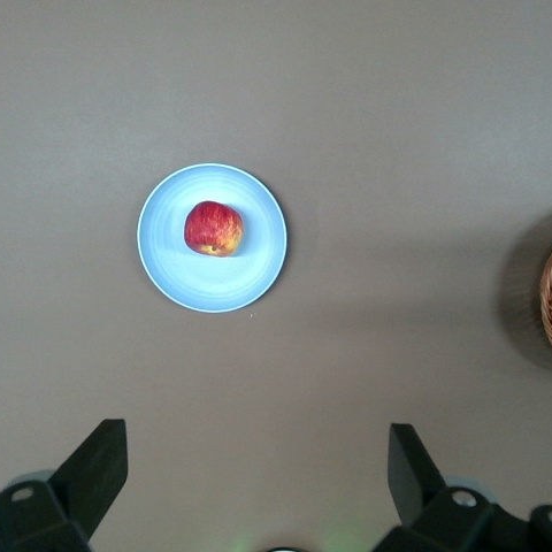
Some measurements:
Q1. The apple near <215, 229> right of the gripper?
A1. No

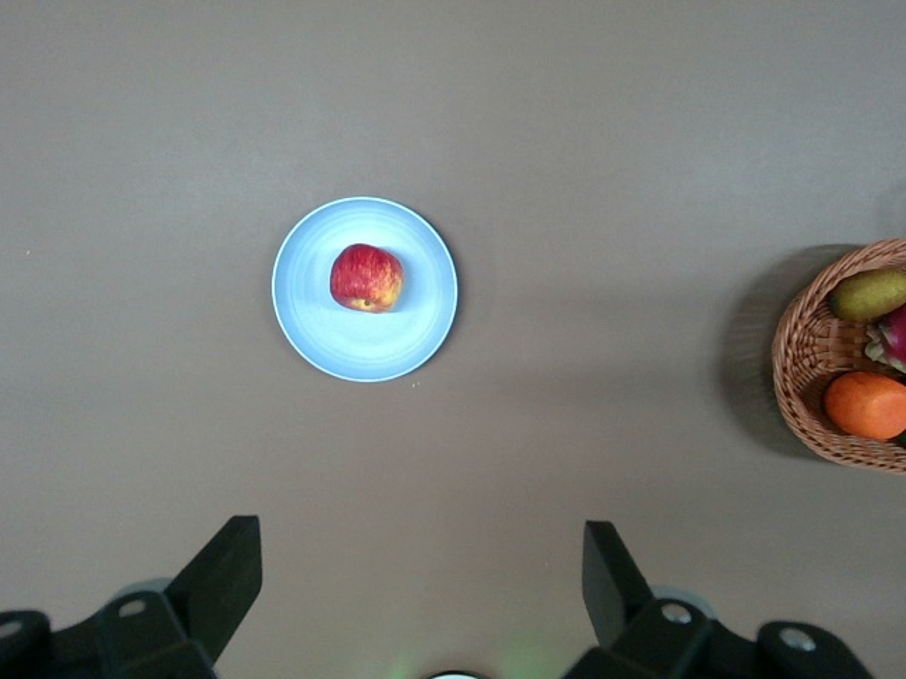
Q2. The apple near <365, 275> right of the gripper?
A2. No

